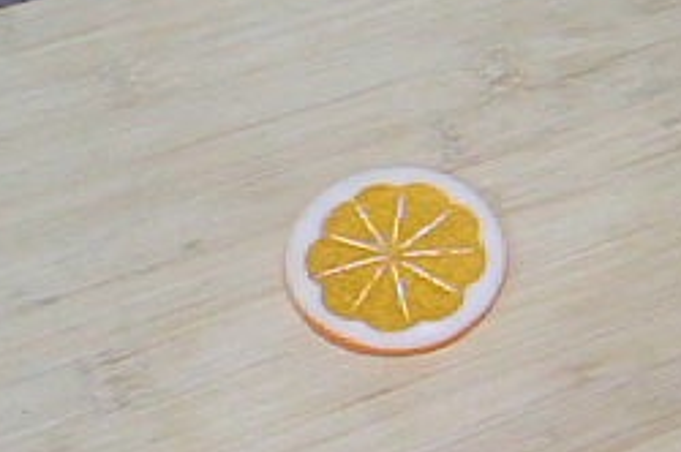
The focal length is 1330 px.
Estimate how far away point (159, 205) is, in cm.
35.4
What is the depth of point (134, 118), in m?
0.372
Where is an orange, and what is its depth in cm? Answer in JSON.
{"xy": [399, 249], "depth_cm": 34.3}
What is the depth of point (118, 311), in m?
0.335
